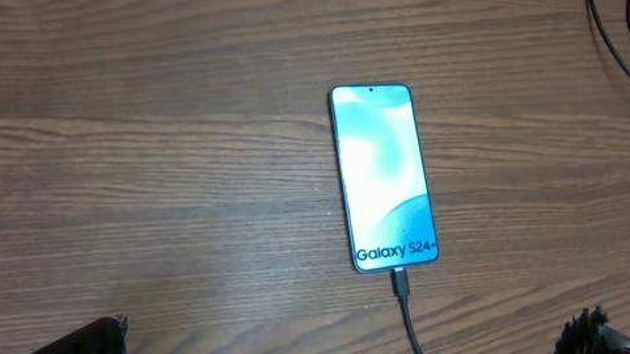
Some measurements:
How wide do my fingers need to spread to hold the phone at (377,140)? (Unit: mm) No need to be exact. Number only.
74
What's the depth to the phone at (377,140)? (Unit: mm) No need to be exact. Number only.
364
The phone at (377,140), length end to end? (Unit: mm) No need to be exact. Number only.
157
